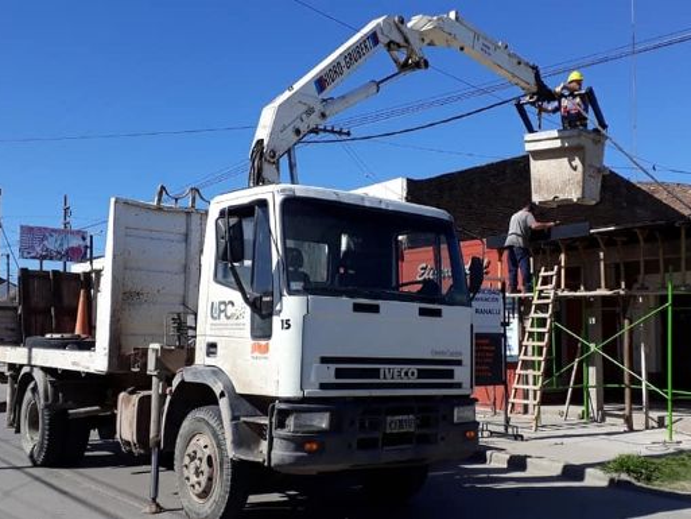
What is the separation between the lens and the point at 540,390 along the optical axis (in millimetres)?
12932

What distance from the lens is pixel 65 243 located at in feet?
171

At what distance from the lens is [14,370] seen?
12.0 m

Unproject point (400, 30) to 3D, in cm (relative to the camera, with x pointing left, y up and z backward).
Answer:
(-74, 307, -1136)

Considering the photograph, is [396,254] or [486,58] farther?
[486,58]

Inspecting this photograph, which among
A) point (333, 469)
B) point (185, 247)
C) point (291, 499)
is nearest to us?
point (333, 469)

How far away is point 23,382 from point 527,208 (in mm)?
8222

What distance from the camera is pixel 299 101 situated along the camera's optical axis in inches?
400

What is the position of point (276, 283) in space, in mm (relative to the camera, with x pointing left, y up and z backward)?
(545, -192, -6742)

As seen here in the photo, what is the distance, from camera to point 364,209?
24.0 feet

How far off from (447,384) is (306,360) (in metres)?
1.51

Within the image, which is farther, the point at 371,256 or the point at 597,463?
the point at 597,463

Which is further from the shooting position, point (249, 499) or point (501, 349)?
point (501, 349)

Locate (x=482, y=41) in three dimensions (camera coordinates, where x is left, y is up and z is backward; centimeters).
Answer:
(-192, 305, -1179)

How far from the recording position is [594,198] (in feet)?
36.5

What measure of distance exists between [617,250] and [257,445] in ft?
31.1

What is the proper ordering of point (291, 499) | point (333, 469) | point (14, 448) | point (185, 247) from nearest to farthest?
point (333, 469), point (291, 499), point (185, 247), point (14, 448)

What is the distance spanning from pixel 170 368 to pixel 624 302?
27.2 feet

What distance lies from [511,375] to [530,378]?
278cm

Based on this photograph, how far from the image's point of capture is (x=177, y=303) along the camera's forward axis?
992 cm

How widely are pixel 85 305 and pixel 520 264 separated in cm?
706

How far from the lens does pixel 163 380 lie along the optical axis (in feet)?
26.5

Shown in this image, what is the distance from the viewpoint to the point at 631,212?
99.8 feet
